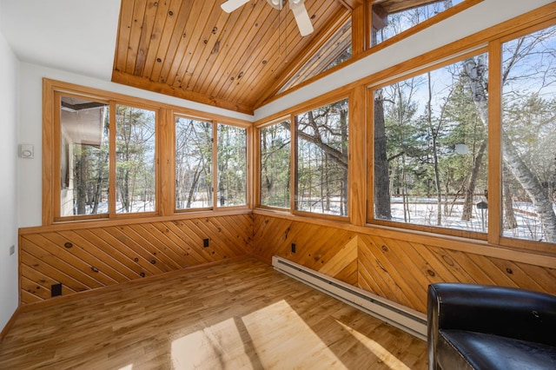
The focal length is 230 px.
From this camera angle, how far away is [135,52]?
2.72 metres

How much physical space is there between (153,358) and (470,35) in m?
3.41

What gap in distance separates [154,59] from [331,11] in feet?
7.28

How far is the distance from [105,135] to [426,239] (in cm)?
370

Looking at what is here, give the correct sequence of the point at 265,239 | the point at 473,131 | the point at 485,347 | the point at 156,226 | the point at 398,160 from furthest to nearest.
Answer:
1. the point at 265,239
2. the point at 156,226
3. the point at 398,160
4. the point at 473,131
5. the point at 485,347

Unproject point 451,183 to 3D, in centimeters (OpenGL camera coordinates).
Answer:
(144, 1, -192)

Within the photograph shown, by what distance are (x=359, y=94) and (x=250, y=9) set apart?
1.50 metres

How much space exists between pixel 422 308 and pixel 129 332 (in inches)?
100

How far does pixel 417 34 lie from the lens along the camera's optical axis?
6.79 ft

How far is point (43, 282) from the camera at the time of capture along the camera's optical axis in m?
2.45

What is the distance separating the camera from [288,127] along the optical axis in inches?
140

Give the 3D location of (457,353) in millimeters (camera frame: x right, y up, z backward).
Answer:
(839, -790, -1079)

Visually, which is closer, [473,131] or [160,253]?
[473,131]

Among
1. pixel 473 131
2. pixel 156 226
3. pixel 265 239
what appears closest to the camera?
pixel 473 131

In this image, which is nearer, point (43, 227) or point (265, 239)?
point (43, 227)

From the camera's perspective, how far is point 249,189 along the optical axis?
421 centimetres

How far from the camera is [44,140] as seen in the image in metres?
2.46

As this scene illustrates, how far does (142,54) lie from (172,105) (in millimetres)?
715

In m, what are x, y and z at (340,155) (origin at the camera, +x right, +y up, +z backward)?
(0.76, 0.36, -2.78)

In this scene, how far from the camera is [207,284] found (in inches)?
117

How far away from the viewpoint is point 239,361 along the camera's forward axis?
1.67 metres

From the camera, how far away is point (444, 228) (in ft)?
6.40
